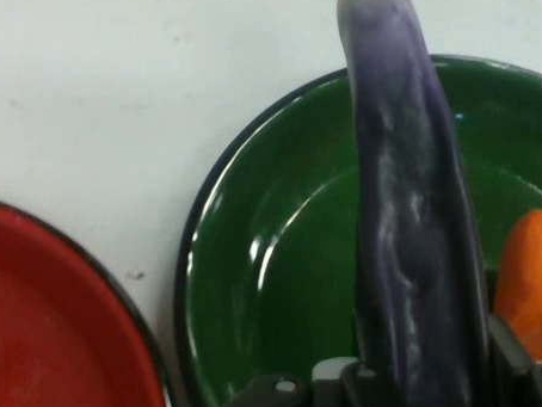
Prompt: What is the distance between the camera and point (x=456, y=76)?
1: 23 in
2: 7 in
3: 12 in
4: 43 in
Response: 3: 12 in

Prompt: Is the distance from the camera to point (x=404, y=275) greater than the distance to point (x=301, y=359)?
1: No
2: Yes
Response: 1: No

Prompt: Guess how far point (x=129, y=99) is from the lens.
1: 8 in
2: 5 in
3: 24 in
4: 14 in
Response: 4: 14 in

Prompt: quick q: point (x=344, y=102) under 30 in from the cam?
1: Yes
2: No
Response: 1: Yes

